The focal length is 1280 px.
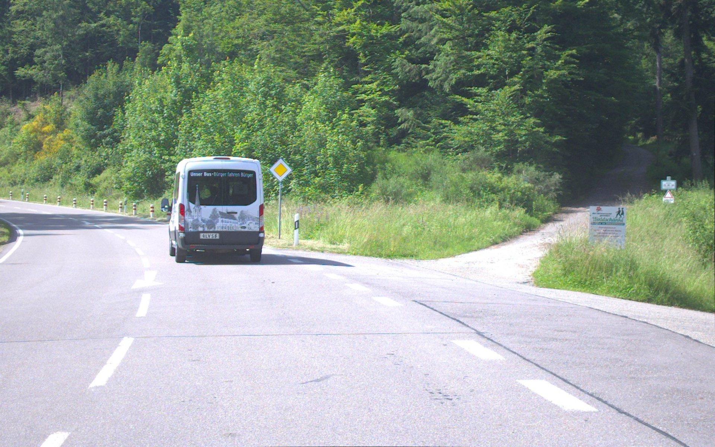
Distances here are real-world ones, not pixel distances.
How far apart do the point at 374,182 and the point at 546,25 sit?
1338 cm

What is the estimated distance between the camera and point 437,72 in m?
67.1

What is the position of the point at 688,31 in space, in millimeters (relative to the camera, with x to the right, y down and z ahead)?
(18935, -10545, 72429)

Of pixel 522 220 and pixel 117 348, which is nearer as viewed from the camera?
pixel 117 348

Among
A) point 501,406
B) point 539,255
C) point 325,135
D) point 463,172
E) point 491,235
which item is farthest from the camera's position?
point 325,135

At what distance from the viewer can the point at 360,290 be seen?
2093 centimetres

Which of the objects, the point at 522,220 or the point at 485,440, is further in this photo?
the point at 522,220

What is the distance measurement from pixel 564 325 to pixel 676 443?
7.83m

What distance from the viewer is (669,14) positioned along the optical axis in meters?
63.9

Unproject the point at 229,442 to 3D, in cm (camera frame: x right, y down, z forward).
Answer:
(-79, 140, 805)

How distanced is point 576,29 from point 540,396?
2398 inches

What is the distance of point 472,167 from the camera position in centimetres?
5268

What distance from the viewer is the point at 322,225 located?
4609 centimetres

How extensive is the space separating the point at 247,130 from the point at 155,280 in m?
46.8

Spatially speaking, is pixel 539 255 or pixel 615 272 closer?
pixel 615 272

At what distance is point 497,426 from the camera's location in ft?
28.4

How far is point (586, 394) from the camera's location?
33.3 ft

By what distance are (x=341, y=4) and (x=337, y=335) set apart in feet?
199

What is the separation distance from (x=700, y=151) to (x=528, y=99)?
49.5 feet

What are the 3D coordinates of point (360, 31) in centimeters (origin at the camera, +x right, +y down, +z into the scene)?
(30, -1051, 7195)

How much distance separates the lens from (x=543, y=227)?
161 ft

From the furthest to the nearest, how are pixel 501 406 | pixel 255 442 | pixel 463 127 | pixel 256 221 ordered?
1. pixel 463 127
2. pixel 256 221
3. pixel 501 406
4. pixel 255 442

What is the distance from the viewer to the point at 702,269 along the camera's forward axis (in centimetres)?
2944
